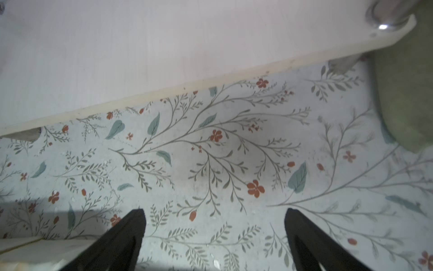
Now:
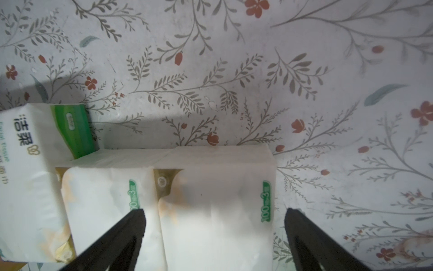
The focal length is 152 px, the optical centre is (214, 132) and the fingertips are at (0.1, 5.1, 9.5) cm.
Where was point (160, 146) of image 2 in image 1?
out of view
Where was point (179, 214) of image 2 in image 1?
out of view
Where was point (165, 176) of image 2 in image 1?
out of view
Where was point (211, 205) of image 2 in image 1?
out of view
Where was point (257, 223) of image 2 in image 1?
out of view
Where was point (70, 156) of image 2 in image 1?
out of view
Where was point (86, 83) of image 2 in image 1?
[111, 219]
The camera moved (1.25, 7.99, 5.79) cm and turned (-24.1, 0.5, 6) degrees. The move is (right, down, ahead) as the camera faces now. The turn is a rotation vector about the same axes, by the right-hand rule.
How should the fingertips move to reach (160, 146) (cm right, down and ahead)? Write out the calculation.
Match in image 1: out of view, so can't triangulate
Depth by eye ≈ 16.7 cm
Right of the camera ≈ -6.0 cm
Down from the camera ≈ 1.3 cm
From the fingertips = (right, down, depth) - fingertips = (-6.0, 1.3, 16.7) - (0.1, 5.1, 9.5) = (-6.1, -3.8, 7.2) cm
Would closing now pinch that exact spot? no
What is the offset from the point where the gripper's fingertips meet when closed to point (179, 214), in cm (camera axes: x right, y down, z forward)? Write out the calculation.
Match in image 1: out of view, so can't triangulate
Depth by eye ≈ 11.5 cm
Right of the camera ≈ -2.7 cm
Down from the camera ≈ 5.8 cm
From the fingertips = (right, down, depth) - fingertips = (-2.7, 5.8, 11.5) - (0.1, 5.1, 9.5) = (-2.8, 0.7, 2.0) cm
Would closing now pinch that exact spot? maybe
